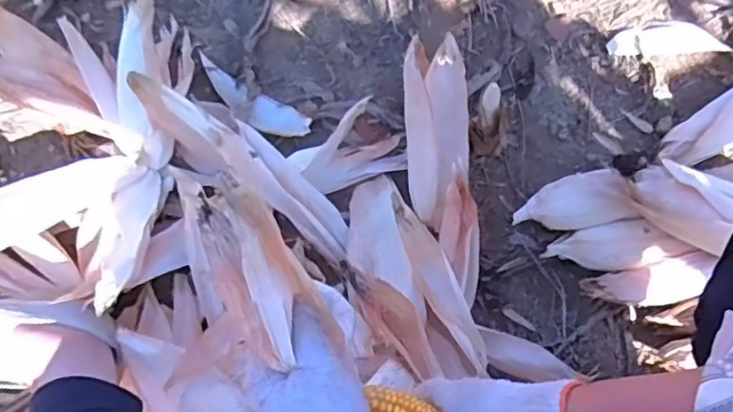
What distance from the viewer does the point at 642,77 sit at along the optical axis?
74.0 cm

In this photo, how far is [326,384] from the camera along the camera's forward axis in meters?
0.36

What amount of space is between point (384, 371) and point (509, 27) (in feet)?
1.54

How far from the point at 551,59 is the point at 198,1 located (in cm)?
47.1

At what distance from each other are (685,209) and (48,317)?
0.65 meters

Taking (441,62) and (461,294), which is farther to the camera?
(441,62)

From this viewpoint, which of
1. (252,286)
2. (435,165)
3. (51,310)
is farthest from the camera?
(435,165)

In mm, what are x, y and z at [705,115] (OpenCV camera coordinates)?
(413, -111, 683)

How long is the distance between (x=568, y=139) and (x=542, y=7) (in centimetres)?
18.6

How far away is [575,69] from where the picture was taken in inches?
29.93

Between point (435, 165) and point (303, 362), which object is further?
point (435, 165)

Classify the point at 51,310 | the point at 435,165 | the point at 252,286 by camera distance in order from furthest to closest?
the point at 435,165 > the point at 51,310 > the point at 252,286

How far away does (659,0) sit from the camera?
0.77m

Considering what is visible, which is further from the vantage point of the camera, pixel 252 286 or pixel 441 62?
pixel 441 62

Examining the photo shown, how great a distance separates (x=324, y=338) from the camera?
384 mm

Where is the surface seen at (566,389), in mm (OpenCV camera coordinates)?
(127, 117, 363)

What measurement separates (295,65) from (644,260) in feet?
1.66

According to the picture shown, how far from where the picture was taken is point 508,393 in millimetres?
384

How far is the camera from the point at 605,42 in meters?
0.75

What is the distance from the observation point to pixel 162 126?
2.267 ft

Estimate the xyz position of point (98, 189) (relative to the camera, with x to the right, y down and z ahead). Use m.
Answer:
(-0.320, -0.019, 0.780)

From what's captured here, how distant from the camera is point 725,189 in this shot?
1.997 ft

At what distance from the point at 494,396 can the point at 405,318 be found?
0.771 feet
